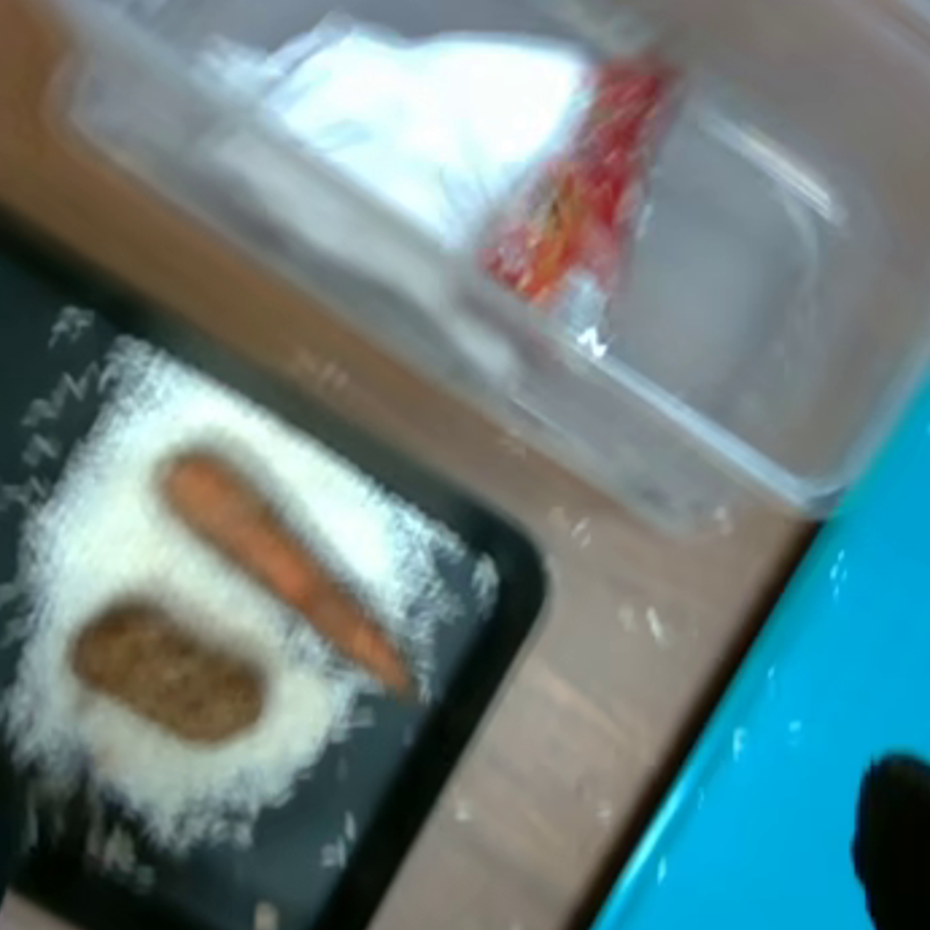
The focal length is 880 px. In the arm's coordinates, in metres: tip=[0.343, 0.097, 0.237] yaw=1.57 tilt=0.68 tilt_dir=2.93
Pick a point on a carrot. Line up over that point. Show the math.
Carrot: at (219, 505)
Spot straight below the gripper: (332, 695)
Offset right in the picture ≈ -0.043 m
Offset up in the picture ≈ 0.066 m
Picture right, in the arm's axes = (cos(yaw), sin(yaw)) = (cos(1.57), sin(1.57)) = (0.001, 1.000)
Picture up, in the arm's axes = (-sin(yaw), cos(yaw)) = (-1.000, 0.001)
Move = offset right · picture right + offset up · picture up = -0.043 · (0.001, 1.000) + 0.066 · (-1.000, 0.001) = (-0.066, -0.043) m
Goal = tip + move = (0.343, 0.097) + (-0.066, -0.043) = (0.277, 0.054) m
Length of the move = √((-0.066)² + (-0.043)²) = 0.079 m
Lined up to begin with (within 0.02 m)? 0.079 ≥ 0.02, so no
